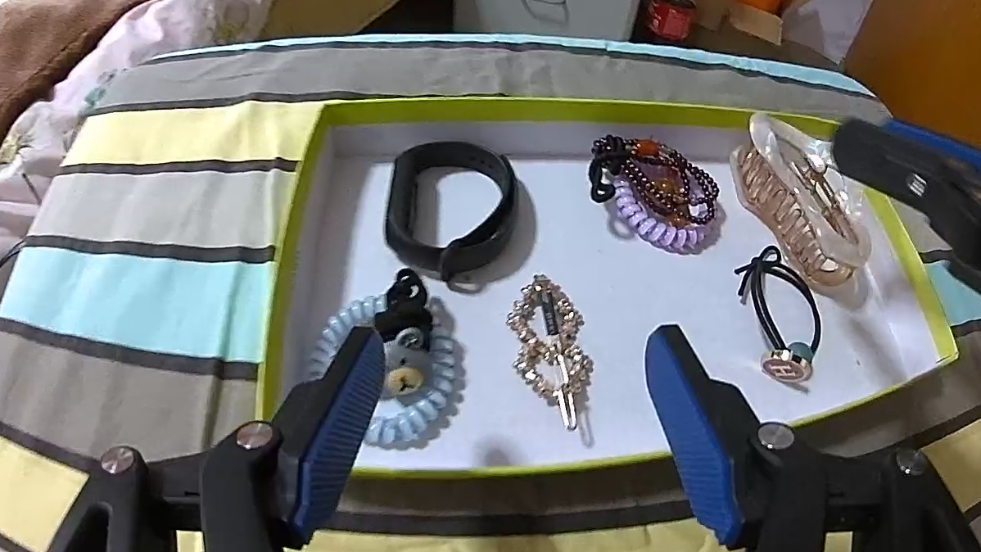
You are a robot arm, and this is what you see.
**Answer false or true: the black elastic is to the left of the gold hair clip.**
false

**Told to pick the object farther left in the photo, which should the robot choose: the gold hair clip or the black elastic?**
the gold hair clip

